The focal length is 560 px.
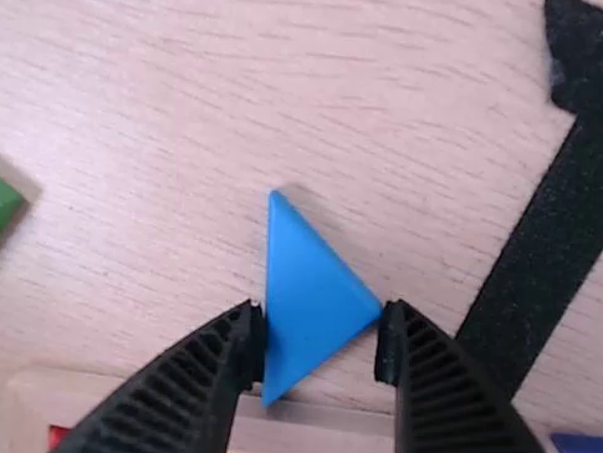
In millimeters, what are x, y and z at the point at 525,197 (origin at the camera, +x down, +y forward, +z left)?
(-6, 116, -46)

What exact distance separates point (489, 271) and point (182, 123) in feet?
0.235

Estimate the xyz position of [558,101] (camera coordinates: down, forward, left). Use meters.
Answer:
(-0.024, 0.110, -0.050)

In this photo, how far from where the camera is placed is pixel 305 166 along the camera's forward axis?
118mm

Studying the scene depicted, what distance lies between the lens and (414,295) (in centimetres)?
12.3

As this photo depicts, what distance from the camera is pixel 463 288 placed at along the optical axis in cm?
12.2

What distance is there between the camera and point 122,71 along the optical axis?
0.116 m

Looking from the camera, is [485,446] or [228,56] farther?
[228,56]

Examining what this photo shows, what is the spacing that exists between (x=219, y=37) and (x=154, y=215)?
0.040 meters

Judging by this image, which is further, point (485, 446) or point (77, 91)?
point (77, 91)

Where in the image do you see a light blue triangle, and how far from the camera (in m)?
(307, 288), 0.117 m

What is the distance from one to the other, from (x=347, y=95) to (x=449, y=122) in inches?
0.82

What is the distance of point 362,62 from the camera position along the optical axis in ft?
0.366

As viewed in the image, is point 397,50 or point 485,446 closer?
point 485,446

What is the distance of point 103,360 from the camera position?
0.438 ft

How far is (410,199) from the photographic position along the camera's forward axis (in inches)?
4.63

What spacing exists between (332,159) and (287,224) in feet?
0.054

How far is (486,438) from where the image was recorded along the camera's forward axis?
0.087 meters
